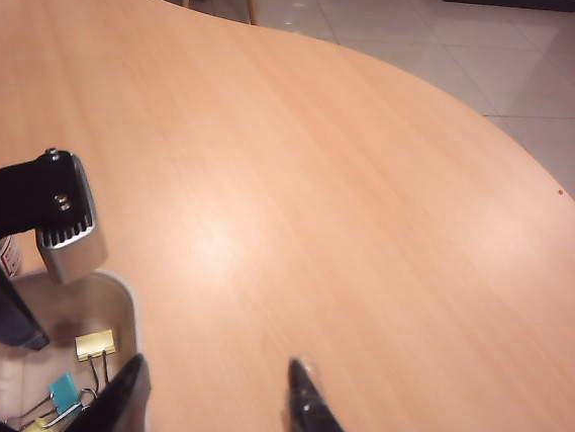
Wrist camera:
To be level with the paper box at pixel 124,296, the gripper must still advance 0.178 m.
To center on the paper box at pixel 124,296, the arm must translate left.
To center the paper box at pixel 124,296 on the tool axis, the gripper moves 0.091 m to the left and 0.159 m down.
